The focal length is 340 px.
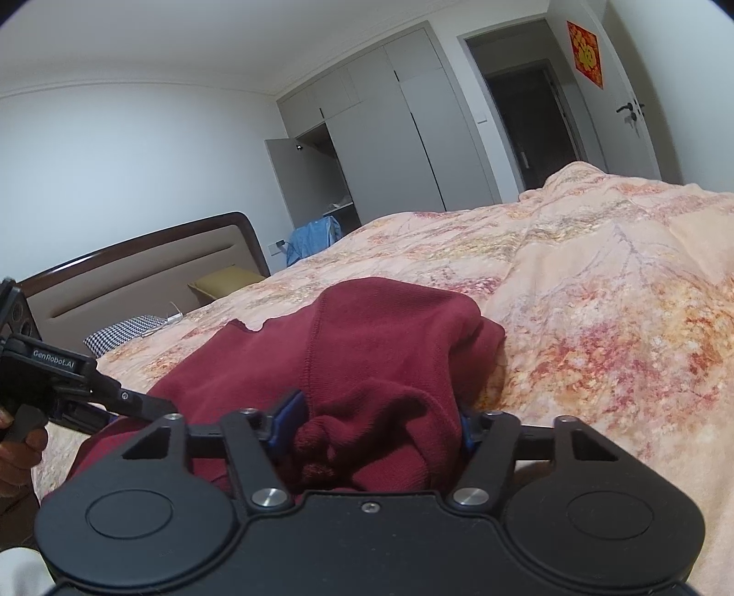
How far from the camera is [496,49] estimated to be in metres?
2.765

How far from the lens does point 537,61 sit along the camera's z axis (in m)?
2.860

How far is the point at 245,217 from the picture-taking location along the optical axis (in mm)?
2375

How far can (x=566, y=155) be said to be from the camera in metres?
3.428

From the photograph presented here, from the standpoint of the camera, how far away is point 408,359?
0.148 m

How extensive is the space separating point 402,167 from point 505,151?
0.929 m

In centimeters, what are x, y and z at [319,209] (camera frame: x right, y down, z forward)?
(-54.8, -109.4, 343.4)

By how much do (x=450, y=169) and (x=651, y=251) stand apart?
2.790 meters

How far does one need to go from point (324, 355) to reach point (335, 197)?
3780 mm

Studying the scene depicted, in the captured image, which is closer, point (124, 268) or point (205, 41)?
point (124, 268)

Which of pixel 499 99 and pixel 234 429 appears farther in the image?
pixel 499 99

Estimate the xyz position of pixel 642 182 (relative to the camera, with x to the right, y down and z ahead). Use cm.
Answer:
(58.2, -28.5, 52.7)

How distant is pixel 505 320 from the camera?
237 mm

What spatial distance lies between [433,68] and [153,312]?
2846 mm

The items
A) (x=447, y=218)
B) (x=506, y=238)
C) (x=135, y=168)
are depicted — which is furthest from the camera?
(x=135, y=168)

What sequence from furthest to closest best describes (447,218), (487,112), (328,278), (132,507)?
1. (487,112)
2. (447,218)
3. (328,278)
4. (132,507)

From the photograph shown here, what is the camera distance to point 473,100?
2.387 meters

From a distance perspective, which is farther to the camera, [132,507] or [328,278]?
[328,278]

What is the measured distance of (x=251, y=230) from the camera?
2390 mm

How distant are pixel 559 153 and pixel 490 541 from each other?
4.605 metres

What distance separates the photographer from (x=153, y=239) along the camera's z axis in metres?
1.736

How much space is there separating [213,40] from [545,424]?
10.450 feet

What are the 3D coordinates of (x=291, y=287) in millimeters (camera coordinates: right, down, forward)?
(-209, -71, 874)
